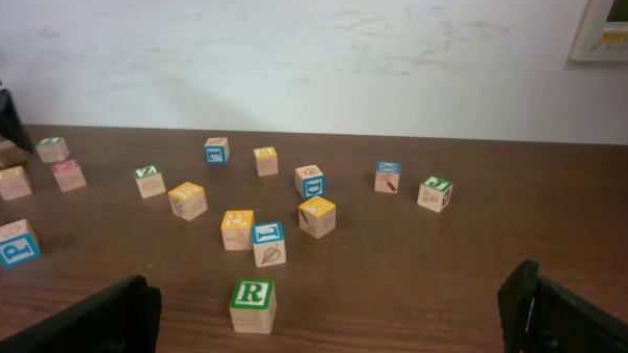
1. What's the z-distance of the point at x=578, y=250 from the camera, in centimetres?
That's 35 cm.
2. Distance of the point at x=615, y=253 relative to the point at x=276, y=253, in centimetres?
About 35 cm.
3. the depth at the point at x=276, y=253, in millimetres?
Maybe 334 mm.
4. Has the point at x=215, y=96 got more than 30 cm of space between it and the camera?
Yes.
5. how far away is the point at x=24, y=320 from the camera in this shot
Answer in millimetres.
I'd say 287 mm.
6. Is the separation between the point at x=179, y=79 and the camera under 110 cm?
Yes.
